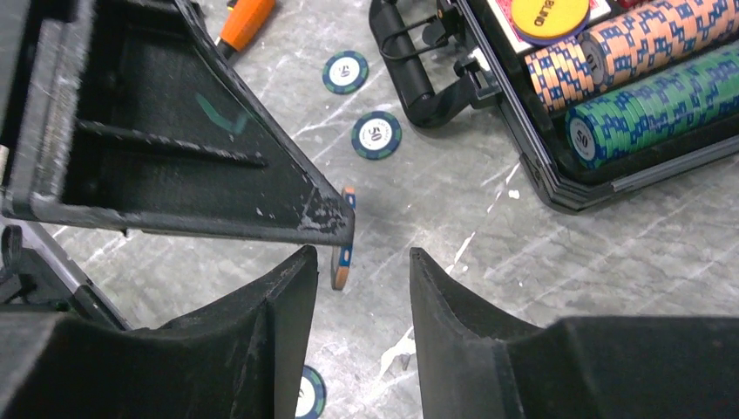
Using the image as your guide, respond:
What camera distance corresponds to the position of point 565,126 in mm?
244

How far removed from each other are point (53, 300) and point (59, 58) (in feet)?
1.097

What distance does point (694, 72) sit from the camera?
204mm

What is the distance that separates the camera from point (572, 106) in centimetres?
23.6

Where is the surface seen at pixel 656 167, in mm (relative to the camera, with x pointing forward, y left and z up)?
(194, -145, 21)

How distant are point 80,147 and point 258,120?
0.046 metres

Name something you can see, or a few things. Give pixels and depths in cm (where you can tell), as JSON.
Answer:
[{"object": "yellow button", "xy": [549, 16]}, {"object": "marble table", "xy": [462, 209], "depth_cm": 26.5}]

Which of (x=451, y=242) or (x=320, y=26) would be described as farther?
(x=320, y=26)

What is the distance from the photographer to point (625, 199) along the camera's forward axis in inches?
9.44

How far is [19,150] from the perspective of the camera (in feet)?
0.284

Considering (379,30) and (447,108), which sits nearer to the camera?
(447,108)

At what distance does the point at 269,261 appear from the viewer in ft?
0.969

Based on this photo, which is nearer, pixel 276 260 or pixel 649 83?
pixel 649 83

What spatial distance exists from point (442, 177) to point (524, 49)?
10.2 centimetres

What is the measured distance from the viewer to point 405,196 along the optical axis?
279 millimetres

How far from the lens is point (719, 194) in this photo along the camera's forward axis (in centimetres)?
22.7

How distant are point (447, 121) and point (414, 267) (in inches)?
6.74

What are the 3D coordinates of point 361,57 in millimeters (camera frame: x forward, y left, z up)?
(315, 13, 125)
